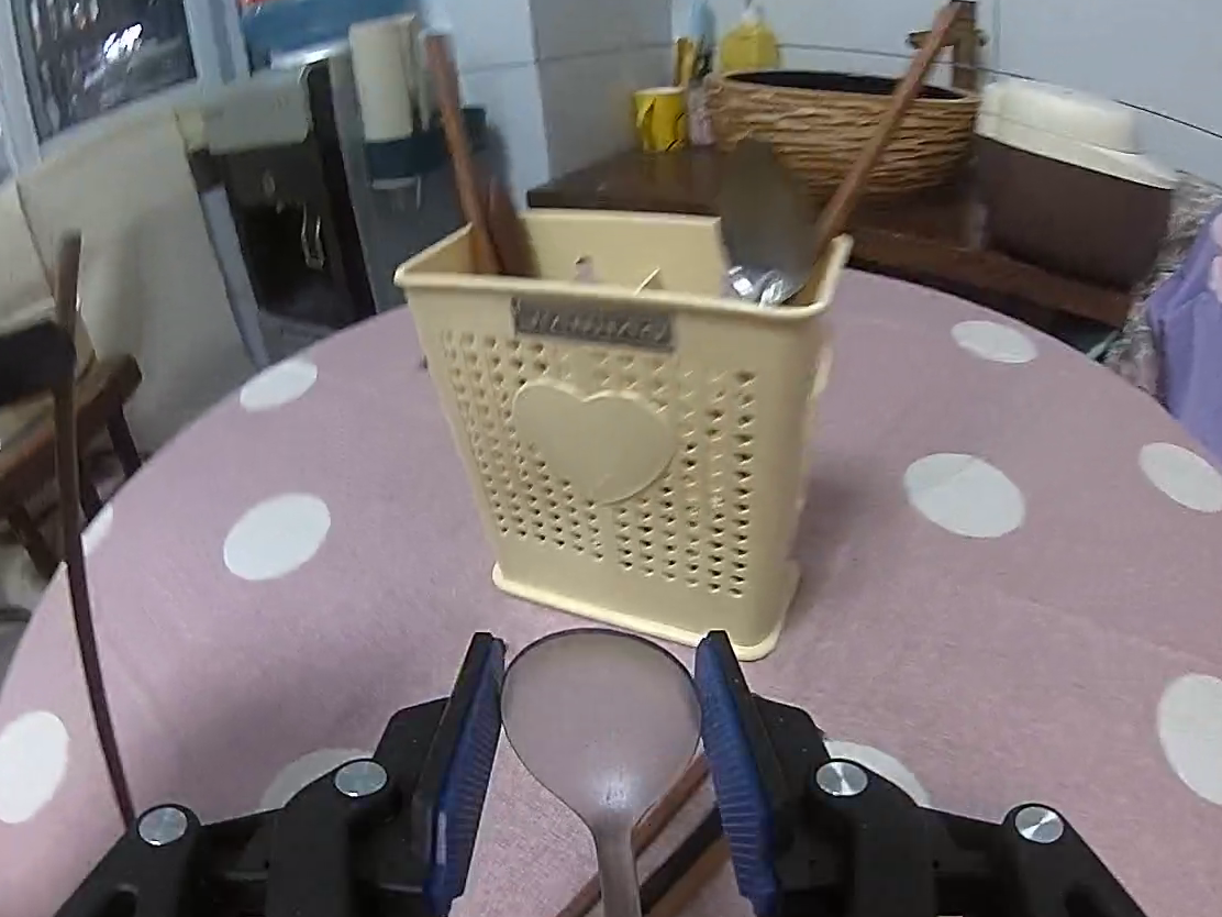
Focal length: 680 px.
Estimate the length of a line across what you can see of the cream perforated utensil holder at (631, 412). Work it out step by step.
Physical size ≈ 16.7 cm
Edges: (567, 610), (630, 215)
Size in the image = sqrt((630 - 567)^2 + (610 - 215)^2) = 400 px
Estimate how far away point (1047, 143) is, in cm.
47.6
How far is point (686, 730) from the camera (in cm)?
11.6
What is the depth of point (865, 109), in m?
0.624
